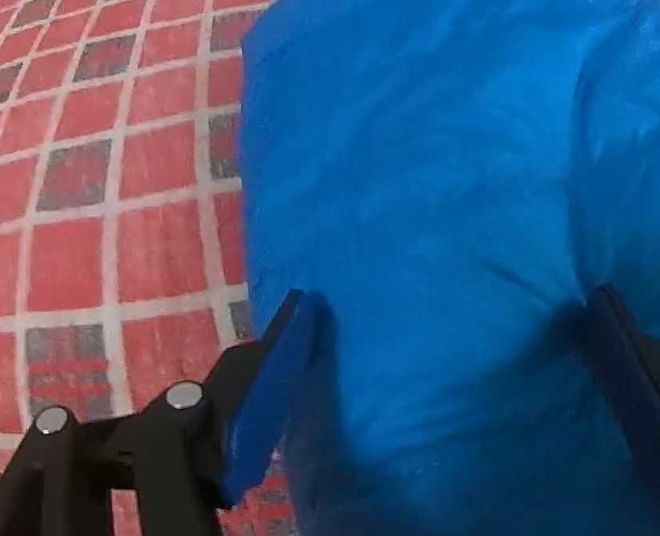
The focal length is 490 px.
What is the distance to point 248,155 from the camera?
0.169 metres

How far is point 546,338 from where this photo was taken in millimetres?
106

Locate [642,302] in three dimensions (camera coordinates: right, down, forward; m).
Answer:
(0.077, 0.012, 0.105)

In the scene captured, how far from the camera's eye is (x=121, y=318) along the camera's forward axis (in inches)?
7.70

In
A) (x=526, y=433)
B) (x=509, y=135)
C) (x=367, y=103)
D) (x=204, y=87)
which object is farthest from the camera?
(x=204, y=87)

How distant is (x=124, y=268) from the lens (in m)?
0.207

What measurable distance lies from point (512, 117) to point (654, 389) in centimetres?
9.4

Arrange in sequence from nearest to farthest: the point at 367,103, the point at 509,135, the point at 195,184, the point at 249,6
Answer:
the point at 509,135 → the point at 367,103 → the point at 195,184 → the point at 249,6

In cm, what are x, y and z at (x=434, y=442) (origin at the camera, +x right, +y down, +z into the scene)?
(2.1, 4.0, 10.3)

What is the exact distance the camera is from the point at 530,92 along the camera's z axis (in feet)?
0.445

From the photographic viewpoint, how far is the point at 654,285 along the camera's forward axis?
10.4 centimetres

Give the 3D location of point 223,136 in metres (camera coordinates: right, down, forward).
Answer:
(-0.057, -0.065, 0.242)

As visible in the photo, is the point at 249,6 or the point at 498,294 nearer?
the point at 498,294

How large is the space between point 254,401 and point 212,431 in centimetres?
1.0

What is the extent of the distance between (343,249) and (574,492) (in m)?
0.083

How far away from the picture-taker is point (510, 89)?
0.137m

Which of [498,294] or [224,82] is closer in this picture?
[498,294]

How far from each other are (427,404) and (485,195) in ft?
0.187

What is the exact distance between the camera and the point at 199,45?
11.22 inches

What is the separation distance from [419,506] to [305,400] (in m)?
0.036

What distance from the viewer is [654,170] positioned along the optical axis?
0.371 ft

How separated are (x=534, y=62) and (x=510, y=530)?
0.137 m

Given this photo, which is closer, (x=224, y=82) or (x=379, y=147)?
(x=379, y=147)
